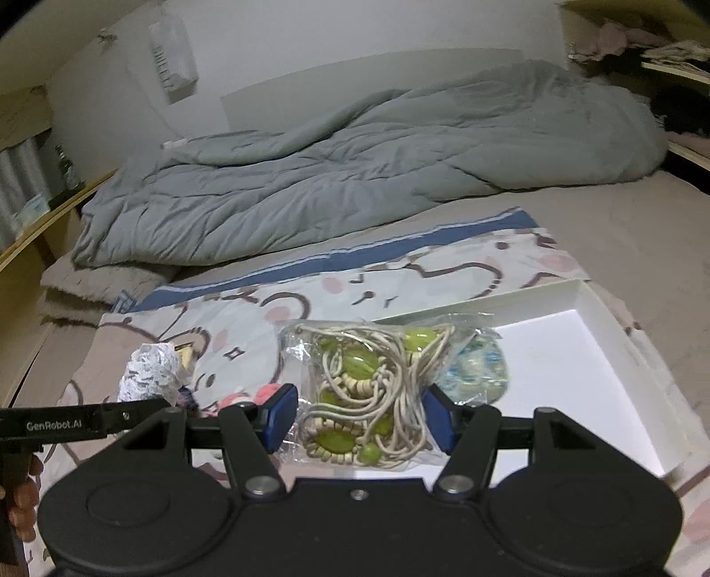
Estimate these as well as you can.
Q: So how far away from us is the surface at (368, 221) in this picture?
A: About 71.0 centimetres
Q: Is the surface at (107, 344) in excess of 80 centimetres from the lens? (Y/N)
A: N
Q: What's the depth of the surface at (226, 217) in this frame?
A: About 71.9 centimetres
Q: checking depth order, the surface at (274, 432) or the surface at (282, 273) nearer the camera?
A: The surface at (274, 432)
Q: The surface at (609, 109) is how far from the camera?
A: About 62.6 centimetres
